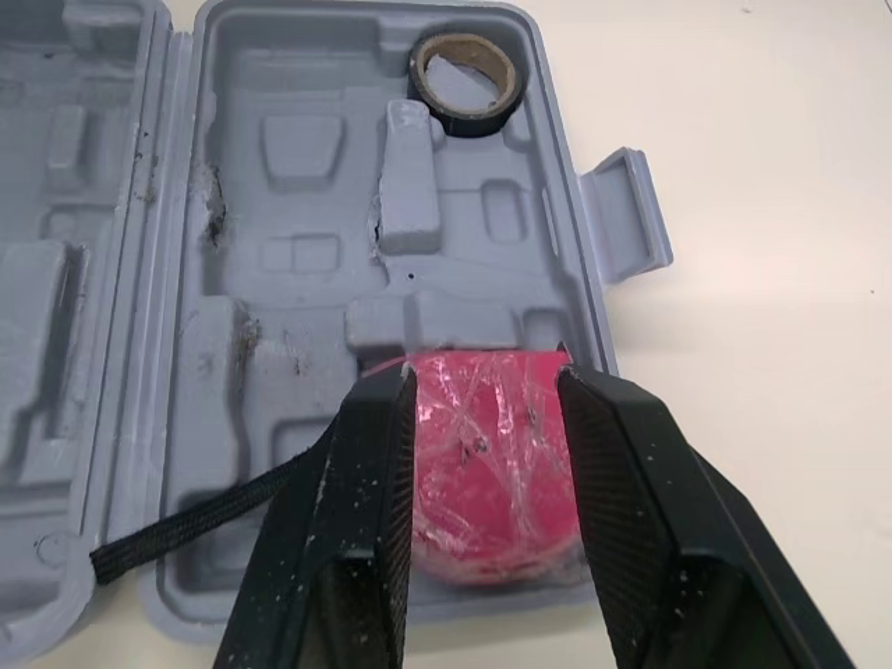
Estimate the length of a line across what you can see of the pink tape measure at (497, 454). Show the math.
Real span ≈ 5.7 cm
Opposite edges: (495, 352), (500, 583)
Apparent span = √((500 - 495)² + (583 - 352)²) = 231 px
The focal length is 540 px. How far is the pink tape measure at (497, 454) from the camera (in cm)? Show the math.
Depth = focal length · real span / apparent span = 540 · 5.7 / 231 = 13.3 cm
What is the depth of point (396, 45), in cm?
19.7
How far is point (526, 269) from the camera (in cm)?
16.9
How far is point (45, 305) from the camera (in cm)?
13.9
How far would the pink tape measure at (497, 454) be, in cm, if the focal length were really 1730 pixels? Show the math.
Depth = focal length · real span / apparent span = 1730 · 5.7 / 231 = 42.7 cm
